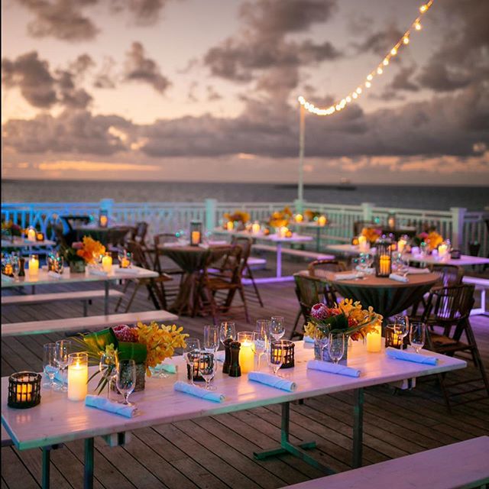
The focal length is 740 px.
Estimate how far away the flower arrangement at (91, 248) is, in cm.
660.9
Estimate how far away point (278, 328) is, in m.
3.697
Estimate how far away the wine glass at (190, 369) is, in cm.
324.6
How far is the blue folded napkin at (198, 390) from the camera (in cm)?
303.7
